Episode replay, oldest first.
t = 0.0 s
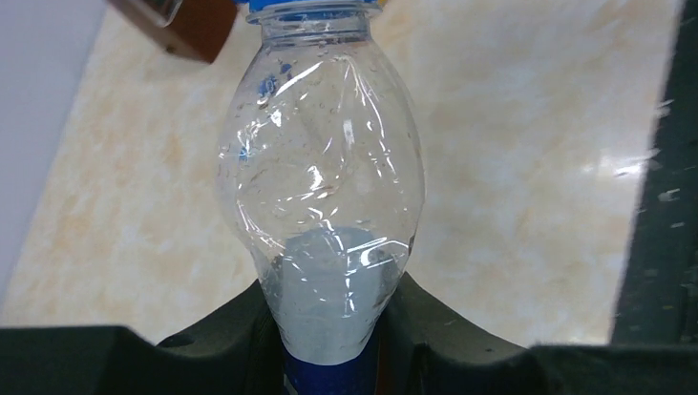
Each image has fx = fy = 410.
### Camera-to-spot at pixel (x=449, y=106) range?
34.6 centimetres

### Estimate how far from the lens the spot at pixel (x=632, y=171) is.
27.9 centimetres

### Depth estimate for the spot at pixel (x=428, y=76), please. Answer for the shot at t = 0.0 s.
36.0 centimetres

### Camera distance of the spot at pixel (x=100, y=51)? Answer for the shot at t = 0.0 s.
60.3 centimetres

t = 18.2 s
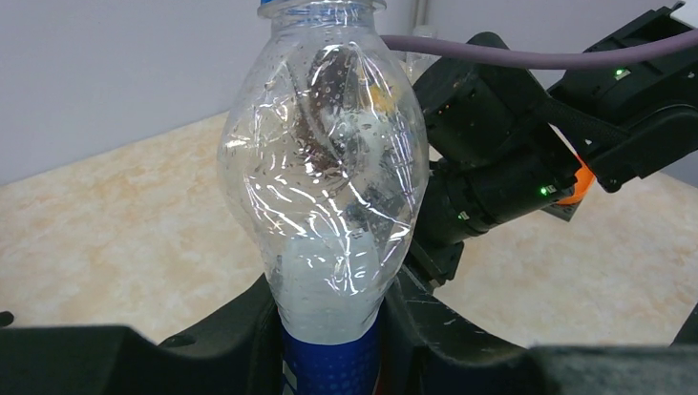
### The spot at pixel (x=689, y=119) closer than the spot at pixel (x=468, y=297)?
yes

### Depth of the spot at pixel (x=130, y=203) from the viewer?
54.7 centimetres

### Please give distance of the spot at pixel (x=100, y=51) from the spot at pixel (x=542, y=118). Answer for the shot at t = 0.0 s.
61.2 centimetres

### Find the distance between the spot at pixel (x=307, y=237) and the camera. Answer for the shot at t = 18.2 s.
8.7 centimetres

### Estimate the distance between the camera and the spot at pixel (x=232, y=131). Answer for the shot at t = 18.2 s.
9.5 centimetres

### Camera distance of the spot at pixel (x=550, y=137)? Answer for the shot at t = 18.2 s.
26.0 centimetres

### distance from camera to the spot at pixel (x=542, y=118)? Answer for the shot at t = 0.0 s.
31.2 centimetres

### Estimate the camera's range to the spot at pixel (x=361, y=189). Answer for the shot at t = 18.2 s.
8.9 centimetres

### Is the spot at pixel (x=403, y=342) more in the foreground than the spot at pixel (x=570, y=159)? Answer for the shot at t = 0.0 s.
yes

